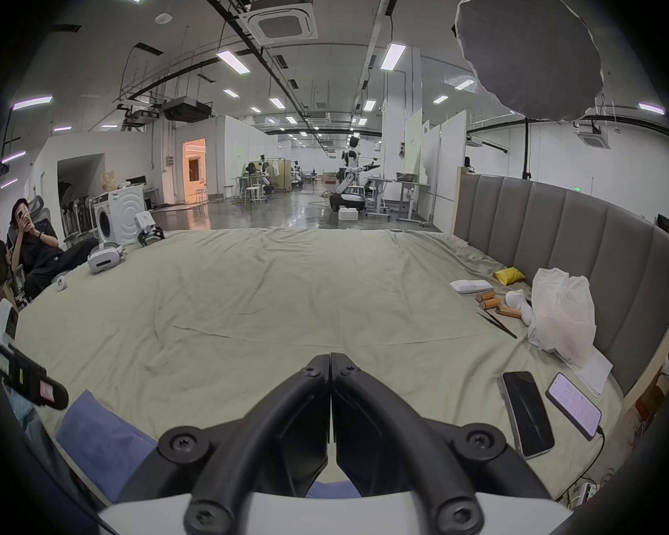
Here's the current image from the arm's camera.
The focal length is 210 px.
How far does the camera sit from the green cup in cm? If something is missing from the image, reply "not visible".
not visible
Is a yellow pouch visible? (Y/N)
Y
